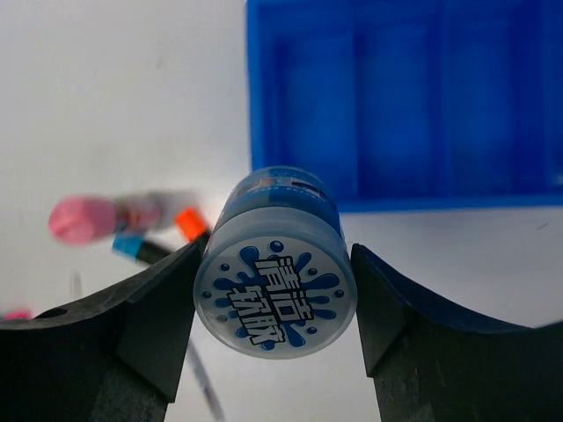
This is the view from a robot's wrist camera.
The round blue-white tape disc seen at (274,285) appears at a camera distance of 12.7 cm.
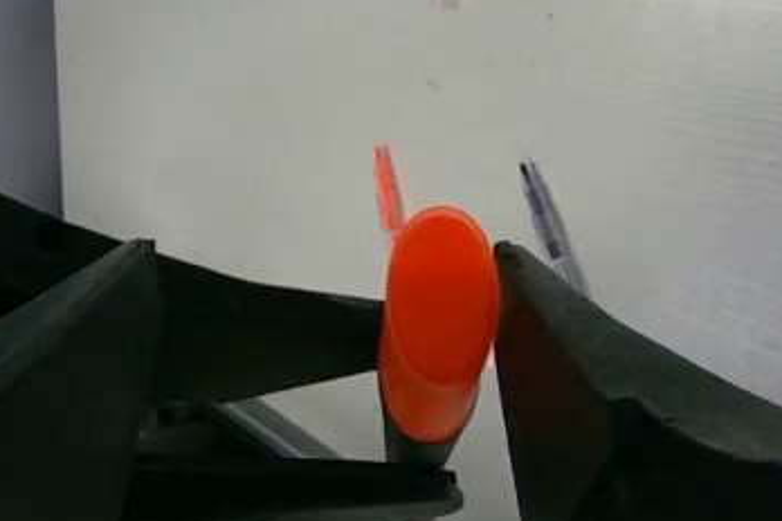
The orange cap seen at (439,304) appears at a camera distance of 12.1 cm.
